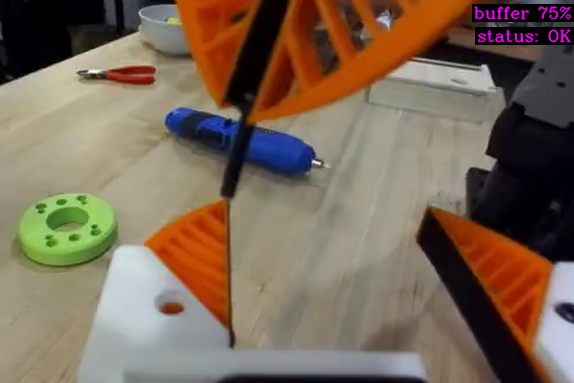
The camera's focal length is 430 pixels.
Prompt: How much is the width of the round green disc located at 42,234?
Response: 8.8 centimetres

